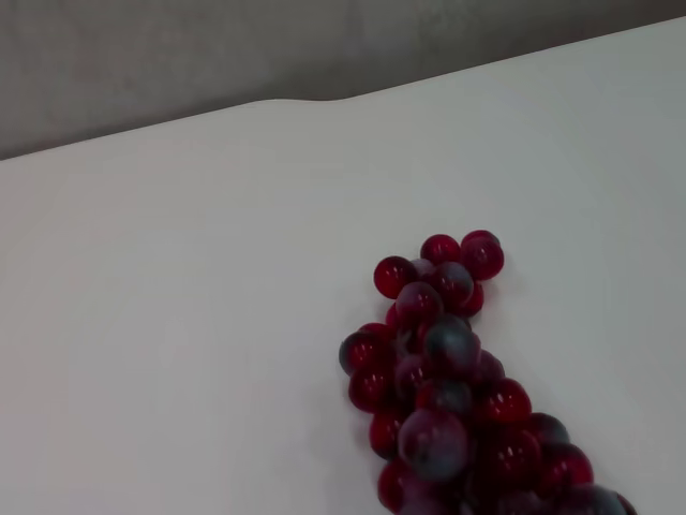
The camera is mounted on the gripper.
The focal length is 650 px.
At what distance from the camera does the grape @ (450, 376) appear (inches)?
8.8 in
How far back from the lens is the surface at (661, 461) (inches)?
9.1 in
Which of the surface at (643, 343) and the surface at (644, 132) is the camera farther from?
the surface at (644, 132)
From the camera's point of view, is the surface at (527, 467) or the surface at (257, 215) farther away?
the surface at (257, 215)
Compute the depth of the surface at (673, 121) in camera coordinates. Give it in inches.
14.7 in
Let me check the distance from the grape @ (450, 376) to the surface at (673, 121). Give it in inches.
9.6 in
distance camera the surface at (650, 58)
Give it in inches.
16.7 in
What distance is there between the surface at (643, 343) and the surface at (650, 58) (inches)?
9.4 in
